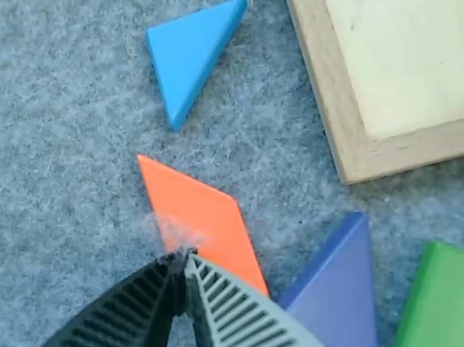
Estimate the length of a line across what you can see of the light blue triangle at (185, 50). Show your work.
Actual size ≈ 2.5 cm
Edges: (148, 29), (214, 66)
Apparent size = √((214 - 148)² + (66 - 29)²) = 76 px
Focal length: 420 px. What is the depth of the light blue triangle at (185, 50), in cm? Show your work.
Depth = focal length · actual size / apparent size = 420 · 2.5 / 76 = 13.8 cm
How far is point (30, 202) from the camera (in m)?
0.15
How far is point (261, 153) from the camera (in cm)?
13.6
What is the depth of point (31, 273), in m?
0.14
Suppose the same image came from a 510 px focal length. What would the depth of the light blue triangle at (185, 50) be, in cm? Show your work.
Depth = focal length · actual size / apparent size = 510 · 2.5 / 76 = 16.8 cm
